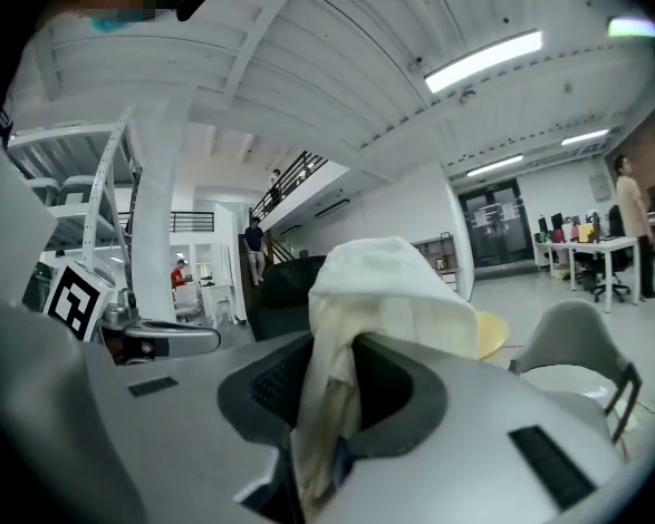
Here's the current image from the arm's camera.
Question: Depth ordering question: pixel 256,327 in front of pixel 200,319 relative to the camera? Yes or no?
Answer: yes

Question: What's the 3D distance pixel 329,123 to pixel 270,153? Tell me briefly.
Answer: ~5.26 metres

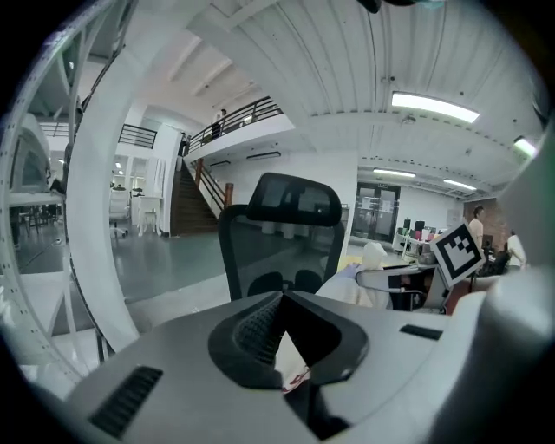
Question: Depth ordering question: pixel 325,302 in front of pixel 228,212 relative to the camera? Yes or no?
Answer: yes

Question: What's the 3D distance pixel 188,207 to pixel 208,311? Tell me briefly.
Answer: ~3.72 metres

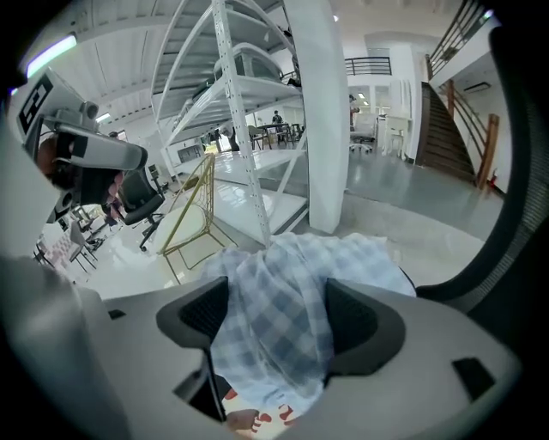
Question: Depth ordering question: pixel 260,231 in front of pixel 373,126 relative to the camera? Yes or no?
Answer: yes

Question: What's the 3D distance pixel 373,126 to pixel 373,144? Tell me briefly.
Answer: ~0.72 metres

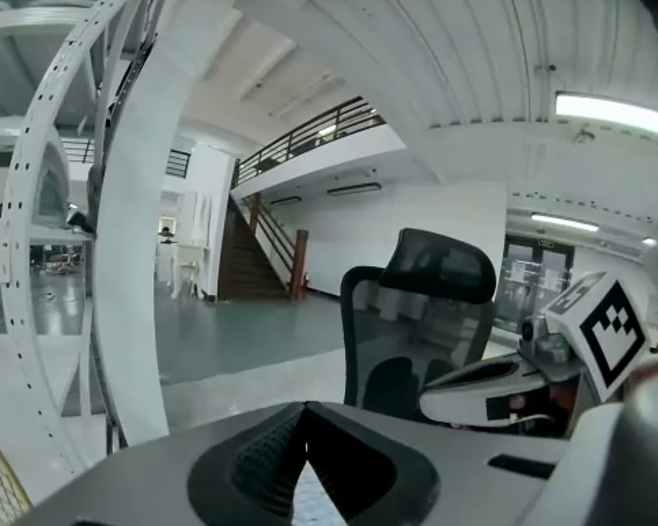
Question: Depth ordering question: the staircase seen at 258,252 in front of pixel 477,224 relative to the camera? Yes or no?
Answer: no

Question: What's the 3D distance pixel 249,321 to the staircase seen at 258,252? Tell me briefly.
Answer: ~2.38 metres

